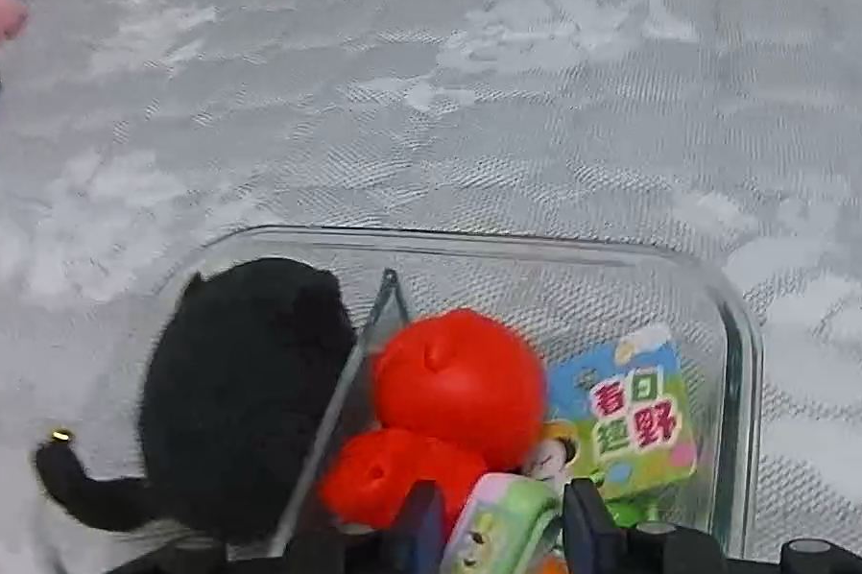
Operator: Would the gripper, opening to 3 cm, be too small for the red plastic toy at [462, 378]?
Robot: yes
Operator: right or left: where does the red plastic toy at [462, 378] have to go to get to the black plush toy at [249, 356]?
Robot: left
